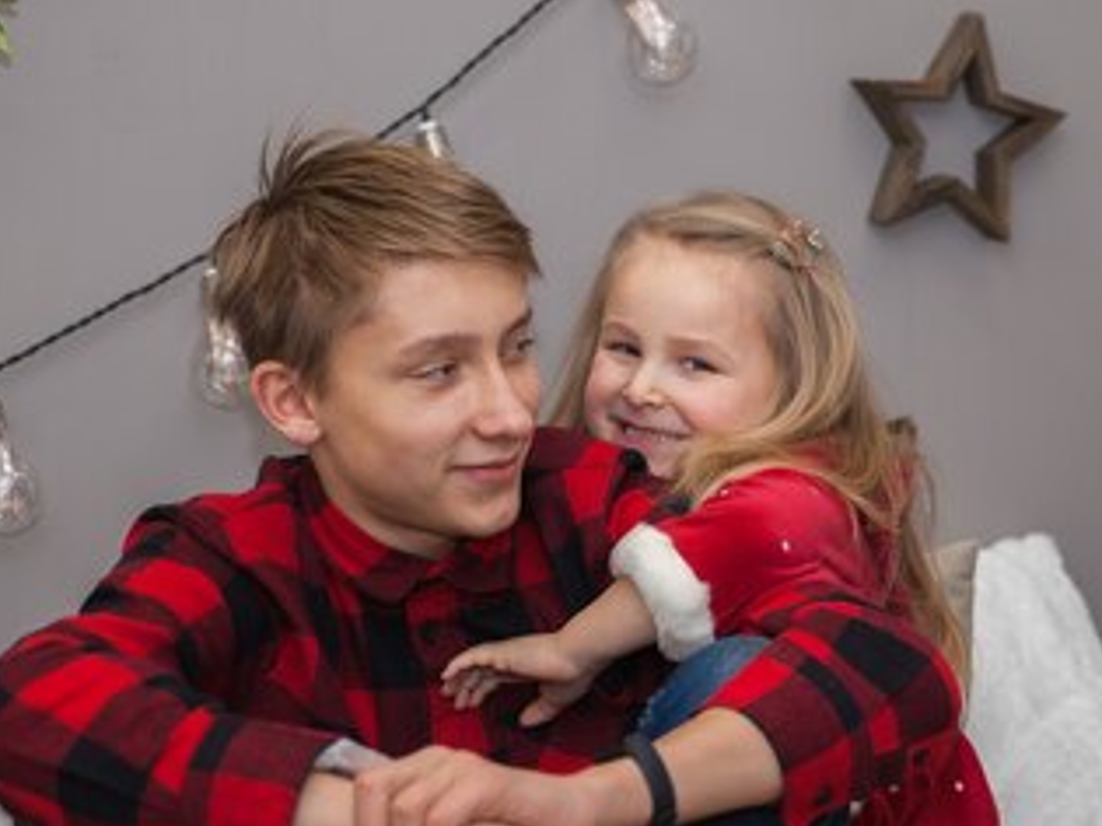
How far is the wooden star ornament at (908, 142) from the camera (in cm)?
265.6
